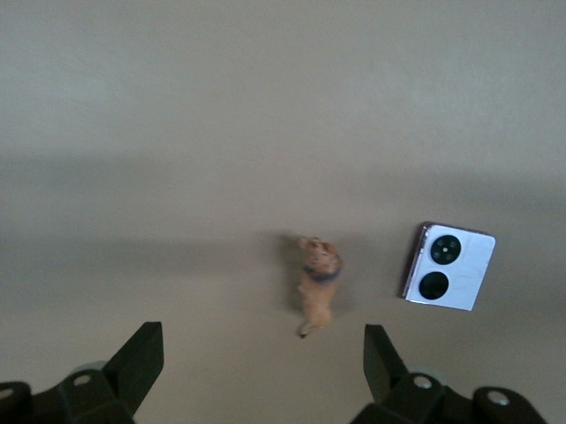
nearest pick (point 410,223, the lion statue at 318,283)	the lion statue at 318,283
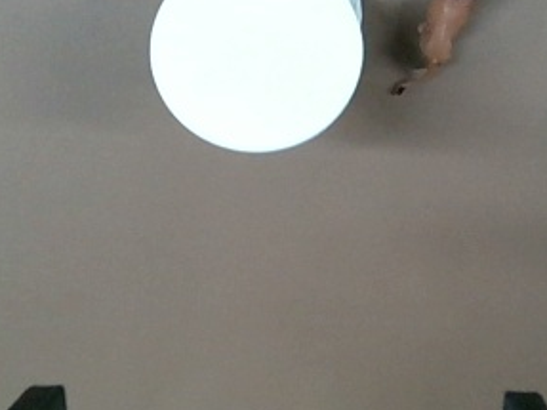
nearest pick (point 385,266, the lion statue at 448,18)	the lion statue at 448,18
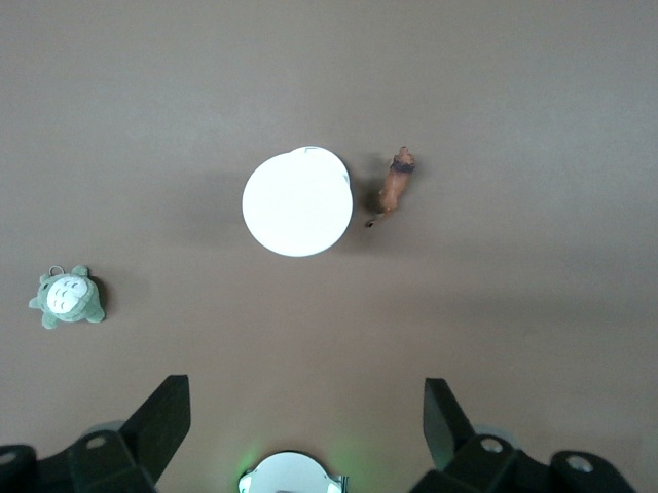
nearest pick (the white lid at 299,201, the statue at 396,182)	the white lid
